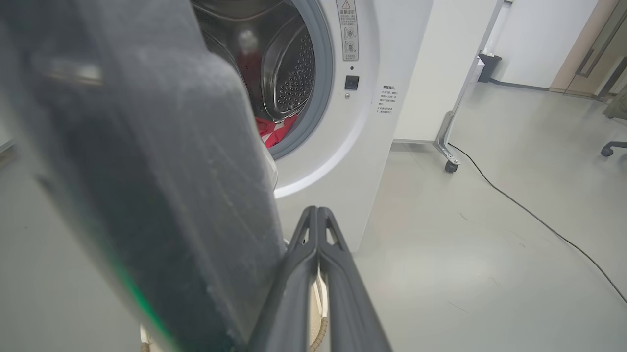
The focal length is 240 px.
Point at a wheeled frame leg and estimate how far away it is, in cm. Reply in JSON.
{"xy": [453, 163], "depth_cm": 100.2}
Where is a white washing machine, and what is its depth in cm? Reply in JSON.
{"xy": [321, 54], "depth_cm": 32.9}
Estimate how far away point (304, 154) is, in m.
0.425
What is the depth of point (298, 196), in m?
0.459
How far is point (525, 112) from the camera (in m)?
1.863
